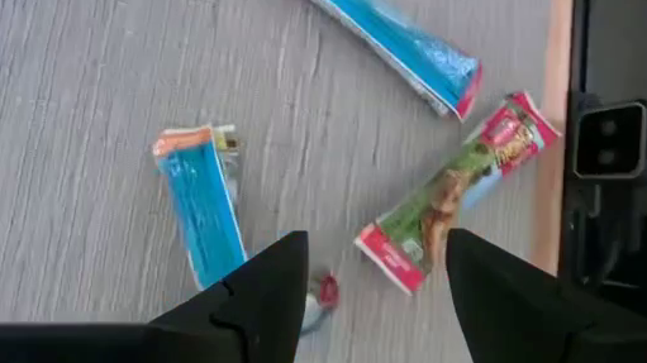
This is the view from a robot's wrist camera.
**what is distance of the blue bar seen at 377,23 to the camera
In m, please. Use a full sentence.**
The camera's distance to the blue bar seen at 377,23 comes out to 0.231 m.

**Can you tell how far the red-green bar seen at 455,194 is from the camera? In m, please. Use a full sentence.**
Looking through the camera, the red-green bar seen at 455,194 is about 0.234 m away.

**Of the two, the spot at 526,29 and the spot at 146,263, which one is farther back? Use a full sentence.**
Of the spot at 526,29 and the spot at 146,263, the more remote from the camera is the spot at 526,29.

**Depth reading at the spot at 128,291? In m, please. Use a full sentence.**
From the lens, the spot at 128,291 is about 0.208 m away.

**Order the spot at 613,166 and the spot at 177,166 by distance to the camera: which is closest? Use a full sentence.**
Depth-wise, of the spot at 613,166 and the spot at 177,166, the nearer is the spot at 177,166.

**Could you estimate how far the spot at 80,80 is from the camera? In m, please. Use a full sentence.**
The range from the camera to the spot at 80,80 is 0.207 m.

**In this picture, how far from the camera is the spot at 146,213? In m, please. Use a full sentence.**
The spot at 146,213 lies at roughly 0.212 m from the camera.

